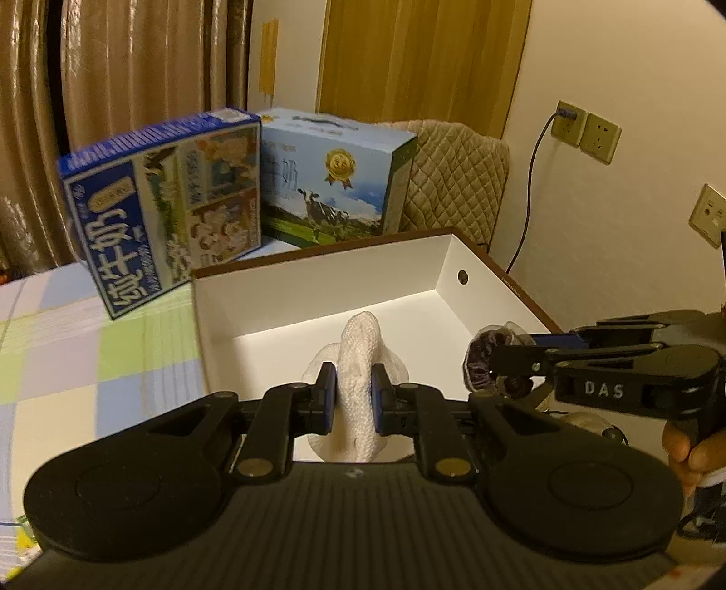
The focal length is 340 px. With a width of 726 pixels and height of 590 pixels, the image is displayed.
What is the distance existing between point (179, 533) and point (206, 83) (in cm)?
139.0

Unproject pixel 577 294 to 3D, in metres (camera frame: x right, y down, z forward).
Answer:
(0.538, 0.014, 0.691)

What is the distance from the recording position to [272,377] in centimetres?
37.8

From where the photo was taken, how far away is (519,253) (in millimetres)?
828

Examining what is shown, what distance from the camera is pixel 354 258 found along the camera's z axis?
1.347 feet

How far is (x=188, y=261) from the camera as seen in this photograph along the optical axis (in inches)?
18.10

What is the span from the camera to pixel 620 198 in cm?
52.9

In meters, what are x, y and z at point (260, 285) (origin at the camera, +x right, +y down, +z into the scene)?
(-0.108, -0.004, 0.376)

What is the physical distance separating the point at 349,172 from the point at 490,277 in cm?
23.9

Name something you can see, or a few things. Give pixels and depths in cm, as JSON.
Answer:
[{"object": "dark blue milk carton", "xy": [168, 204], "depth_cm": 38.6}, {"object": "open white box", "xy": [318, 291], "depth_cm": 42.2}, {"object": "checked cloth", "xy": [82, 359], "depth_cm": 34.0}, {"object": "light blue cow-print carton", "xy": [336, 182], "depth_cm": 47.6}]

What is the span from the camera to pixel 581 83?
519 mm

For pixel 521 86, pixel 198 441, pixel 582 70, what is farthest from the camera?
pixel 521 86

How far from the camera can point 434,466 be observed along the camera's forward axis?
0.061 metres

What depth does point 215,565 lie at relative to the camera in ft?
0.112

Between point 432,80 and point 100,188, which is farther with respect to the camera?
point 432,80

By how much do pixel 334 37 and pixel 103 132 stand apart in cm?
112.1

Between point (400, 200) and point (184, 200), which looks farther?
point (400, 200)

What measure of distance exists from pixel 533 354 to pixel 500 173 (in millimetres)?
729
